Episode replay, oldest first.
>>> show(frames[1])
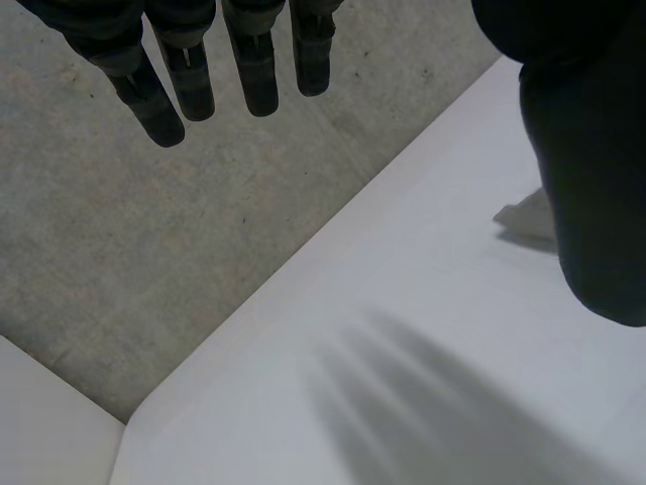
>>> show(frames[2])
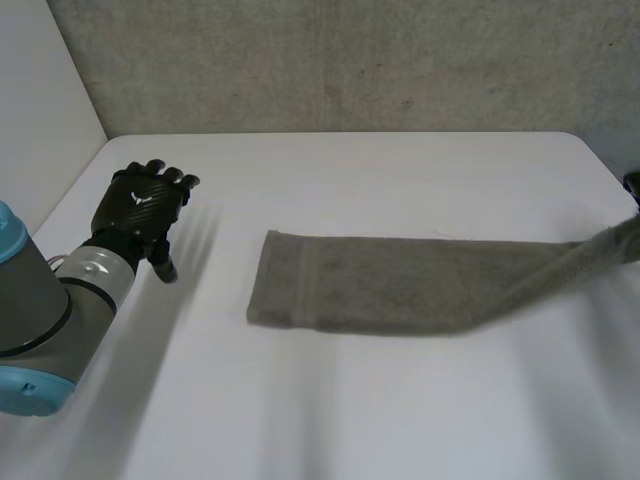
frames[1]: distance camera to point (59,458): 18.3 inches
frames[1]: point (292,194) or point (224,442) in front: point (224,442)
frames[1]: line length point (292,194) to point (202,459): 16.1 inches
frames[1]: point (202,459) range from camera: 15.3 inches
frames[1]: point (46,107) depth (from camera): 21.2 inches
